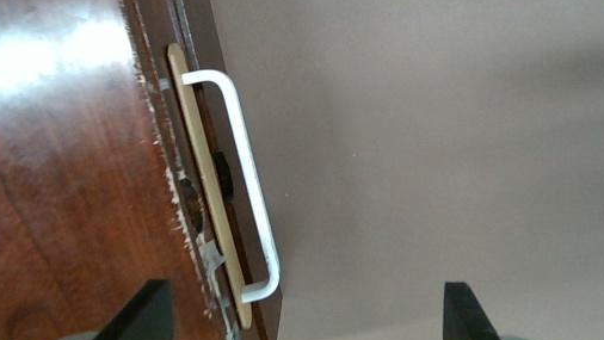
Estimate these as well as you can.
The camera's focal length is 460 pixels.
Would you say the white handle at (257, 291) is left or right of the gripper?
I'd say left.
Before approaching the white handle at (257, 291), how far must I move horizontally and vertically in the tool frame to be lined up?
Shift 0.047 m to the left and 0.065 m down.
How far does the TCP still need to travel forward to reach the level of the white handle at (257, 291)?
Looks like 0.160 m.
